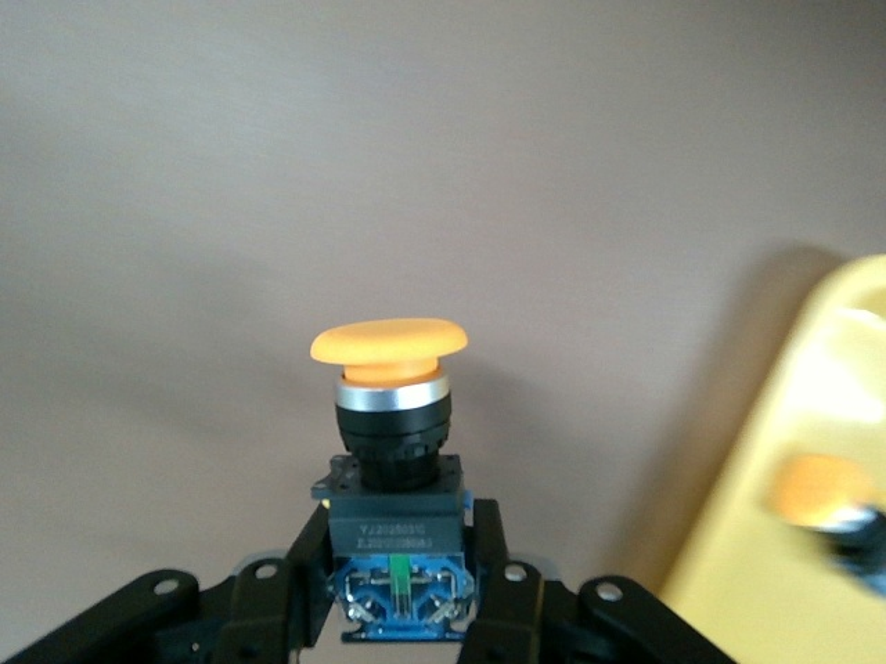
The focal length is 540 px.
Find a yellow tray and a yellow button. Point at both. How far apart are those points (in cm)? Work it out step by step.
Yellow tray: at (755, 581), depth ≈ 28.3 cm
Yellow button: at (395, 352), depth ≈ 13.0 cm
Gap across the image ≈ 21.9 cm
Depth gap = 28.3 − 13.0 = 15.3 cm
Straight-line distance = √(gap across the image² + depth gap²) = √(21.9² + 15.3²) = 26.7 cm
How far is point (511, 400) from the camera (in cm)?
26.1
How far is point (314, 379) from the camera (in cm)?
25.2
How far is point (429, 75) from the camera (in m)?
0.238
